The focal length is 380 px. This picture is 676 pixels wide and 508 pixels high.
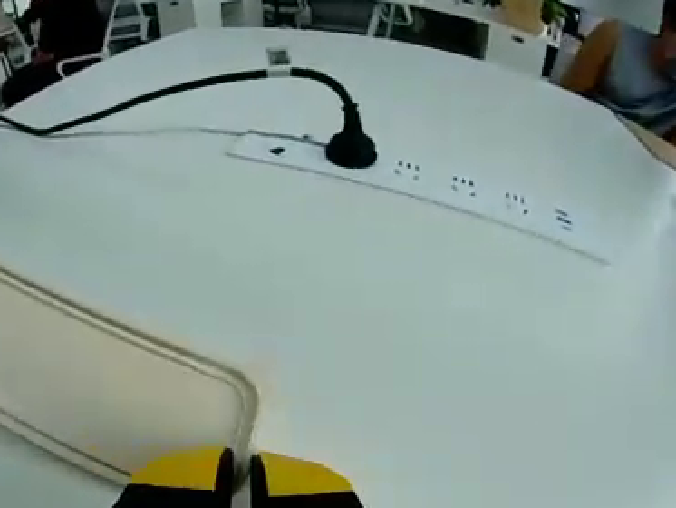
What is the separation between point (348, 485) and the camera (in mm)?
83

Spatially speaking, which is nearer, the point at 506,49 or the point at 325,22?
the point at 506,49

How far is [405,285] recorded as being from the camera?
0.19m

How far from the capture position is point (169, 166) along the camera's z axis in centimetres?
25.4

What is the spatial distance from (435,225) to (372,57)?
448mm

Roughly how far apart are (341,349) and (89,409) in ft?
0.33

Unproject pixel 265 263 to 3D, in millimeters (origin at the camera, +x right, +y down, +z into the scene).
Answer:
(-36, 5, 187)

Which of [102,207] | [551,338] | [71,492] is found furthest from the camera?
[102,207]

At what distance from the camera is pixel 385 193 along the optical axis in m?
0.25

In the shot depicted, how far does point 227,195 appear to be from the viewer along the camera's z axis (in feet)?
0.75

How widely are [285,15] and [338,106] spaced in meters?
4.22

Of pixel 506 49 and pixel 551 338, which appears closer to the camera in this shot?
pixel 551 338

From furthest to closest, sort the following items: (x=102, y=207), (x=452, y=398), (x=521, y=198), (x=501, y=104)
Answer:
(x=501, y=104) → (x=521, y=198) → (x=102, y=207) → (x=452, y=398)

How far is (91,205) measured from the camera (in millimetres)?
212

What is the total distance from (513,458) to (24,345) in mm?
195

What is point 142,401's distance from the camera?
114 mm

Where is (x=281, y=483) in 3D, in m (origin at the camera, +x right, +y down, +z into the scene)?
(-0.011, 0.057, 0.082)

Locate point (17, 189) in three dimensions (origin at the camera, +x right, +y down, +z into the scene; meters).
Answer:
(-0.252, -0.059, 0.225)

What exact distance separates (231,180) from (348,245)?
0.10m

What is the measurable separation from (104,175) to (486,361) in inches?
10.83

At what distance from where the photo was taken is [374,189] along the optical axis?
0.816ft

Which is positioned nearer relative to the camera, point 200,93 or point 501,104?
point 200,93

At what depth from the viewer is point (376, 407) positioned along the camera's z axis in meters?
0.14
